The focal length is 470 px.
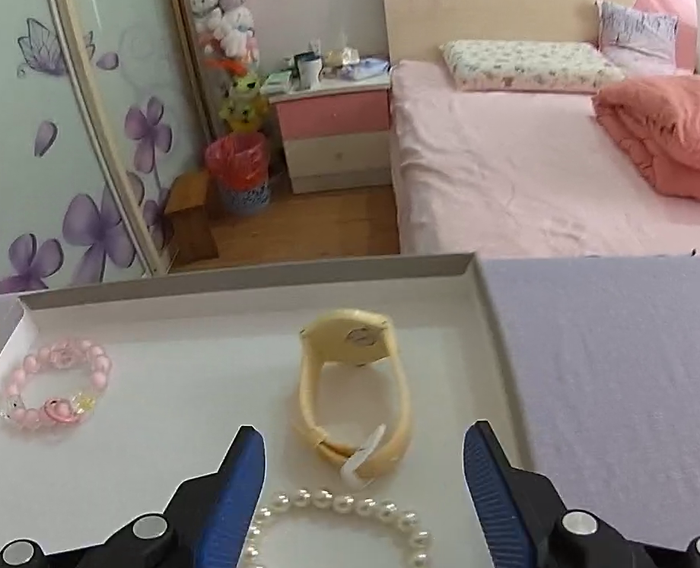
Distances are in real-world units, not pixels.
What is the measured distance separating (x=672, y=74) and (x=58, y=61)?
2.216 m

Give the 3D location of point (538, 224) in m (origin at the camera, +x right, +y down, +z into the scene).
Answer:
(0.365, -0.120, 0.860)

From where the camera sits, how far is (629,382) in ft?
0.705

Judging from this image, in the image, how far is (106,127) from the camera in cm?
127.1

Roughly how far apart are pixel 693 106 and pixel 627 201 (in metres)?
0.309

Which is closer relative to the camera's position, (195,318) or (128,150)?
(195,318)

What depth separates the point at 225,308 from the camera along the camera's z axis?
0.285m

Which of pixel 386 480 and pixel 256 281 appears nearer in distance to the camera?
pixel 386 480

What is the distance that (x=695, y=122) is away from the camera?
79.5 cm

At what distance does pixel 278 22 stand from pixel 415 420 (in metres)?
2.045

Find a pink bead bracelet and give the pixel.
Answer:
[58, 393]

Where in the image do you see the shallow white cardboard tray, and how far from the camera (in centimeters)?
[500, 355], 20.9 centimeters

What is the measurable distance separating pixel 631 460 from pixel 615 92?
130.3 cm

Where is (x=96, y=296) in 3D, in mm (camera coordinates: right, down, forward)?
(-176, 6, 292)

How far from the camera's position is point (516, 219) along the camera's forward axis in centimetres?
88.0

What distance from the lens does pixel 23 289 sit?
0.951 metres

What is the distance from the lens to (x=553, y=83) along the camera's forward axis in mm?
1436

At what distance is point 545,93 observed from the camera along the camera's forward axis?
145.0 centimetres

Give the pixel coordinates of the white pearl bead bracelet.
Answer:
[340,556]

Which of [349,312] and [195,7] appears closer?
[349,312]
